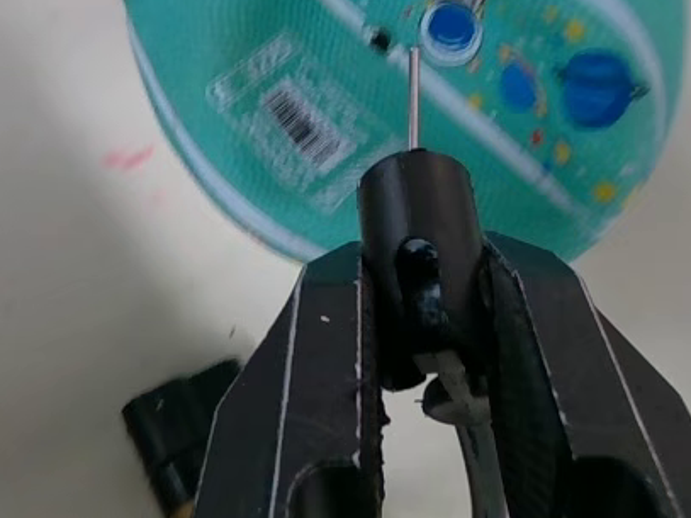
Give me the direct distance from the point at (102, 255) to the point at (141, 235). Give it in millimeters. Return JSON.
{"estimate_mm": 18}
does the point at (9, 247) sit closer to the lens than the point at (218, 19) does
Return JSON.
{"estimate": false}
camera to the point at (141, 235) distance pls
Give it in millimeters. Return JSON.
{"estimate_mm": 285}
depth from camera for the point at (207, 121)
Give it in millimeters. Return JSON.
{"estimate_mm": 197}
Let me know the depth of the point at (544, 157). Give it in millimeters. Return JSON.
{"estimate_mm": 182}
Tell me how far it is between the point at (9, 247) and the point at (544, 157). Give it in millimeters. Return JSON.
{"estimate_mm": 228}
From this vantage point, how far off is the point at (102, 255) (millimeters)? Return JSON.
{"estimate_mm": 284}
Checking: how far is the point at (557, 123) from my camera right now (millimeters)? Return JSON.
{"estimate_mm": 179}
